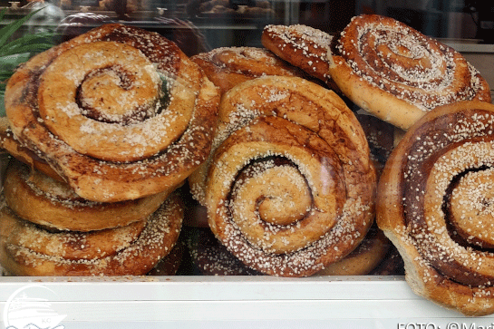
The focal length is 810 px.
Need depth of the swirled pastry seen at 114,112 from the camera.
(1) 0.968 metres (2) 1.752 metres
(1) 0.968 metres

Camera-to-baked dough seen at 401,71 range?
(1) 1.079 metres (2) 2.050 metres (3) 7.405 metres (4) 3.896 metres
(1) 1.079 metres

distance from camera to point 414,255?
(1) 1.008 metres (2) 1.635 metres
(1) 1.008 metres

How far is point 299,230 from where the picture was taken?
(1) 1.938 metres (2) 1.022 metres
(2) 1.022 metres

